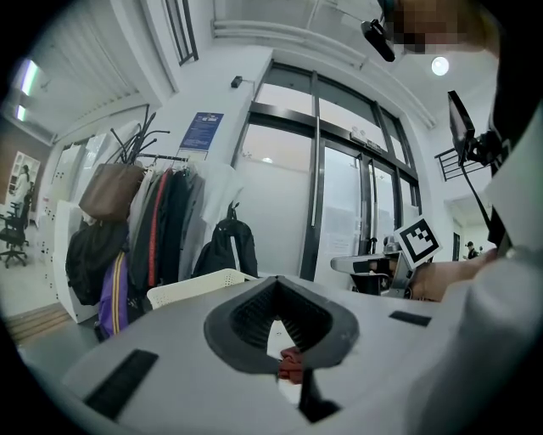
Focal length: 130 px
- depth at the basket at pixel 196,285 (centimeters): 36
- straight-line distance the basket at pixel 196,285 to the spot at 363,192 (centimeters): 197
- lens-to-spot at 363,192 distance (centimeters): 153
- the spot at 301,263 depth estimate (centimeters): 127
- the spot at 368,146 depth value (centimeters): 158
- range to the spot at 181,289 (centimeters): 31
